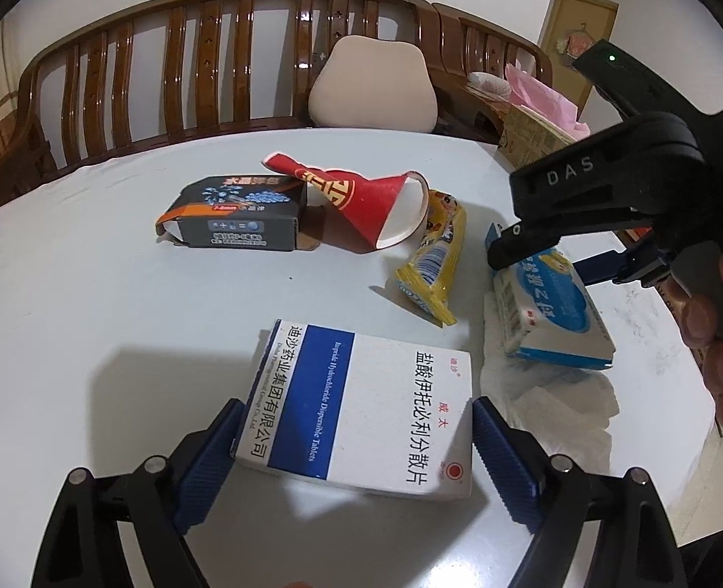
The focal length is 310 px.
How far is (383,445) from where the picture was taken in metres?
0.09

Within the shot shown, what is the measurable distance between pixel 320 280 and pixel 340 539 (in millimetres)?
127

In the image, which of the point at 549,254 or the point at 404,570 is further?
the point at 549,254

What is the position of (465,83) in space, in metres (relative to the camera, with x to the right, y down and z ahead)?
(0.356, -0.731, 0.837)

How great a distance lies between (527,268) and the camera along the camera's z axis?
15.9 centimetres

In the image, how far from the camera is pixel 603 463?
4.36 inches

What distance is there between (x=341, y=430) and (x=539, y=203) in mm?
112

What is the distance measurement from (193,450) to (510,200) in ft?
1.04

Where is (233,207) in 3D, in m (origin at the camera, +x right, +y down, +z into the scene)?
(-0.073, -0.050, 0.161)

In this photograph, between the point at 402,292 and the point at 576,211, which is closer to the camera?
the point at 576,211

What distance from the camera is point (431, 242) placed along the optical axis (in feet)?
0.53

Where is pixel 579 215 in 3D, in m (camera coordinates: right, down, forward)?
(0.089, -0.034, 0.100)

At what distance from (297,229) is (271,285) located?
3.5 centimetres

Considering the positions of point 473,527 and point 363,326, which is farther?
point 363,326

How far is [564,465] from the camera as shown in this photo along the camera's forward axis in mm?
61

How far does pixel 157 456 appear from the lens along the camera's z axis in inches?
2.50

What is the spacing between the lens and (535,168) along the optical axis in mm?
99

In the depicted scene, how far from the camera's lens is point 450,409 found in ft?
0.34

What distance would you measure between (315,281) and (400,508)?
0.12 m

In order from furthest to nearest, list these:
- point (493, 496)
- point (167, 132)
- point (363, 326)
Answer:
point (167, 132) → point (363, 326) → point (493, 496)

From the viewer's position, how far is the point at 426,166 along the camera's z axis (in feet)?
0.95

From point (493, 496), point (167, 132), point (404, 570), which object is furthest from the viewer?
point (167, 132)

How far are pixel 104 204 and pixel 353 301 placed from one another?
24.5cm
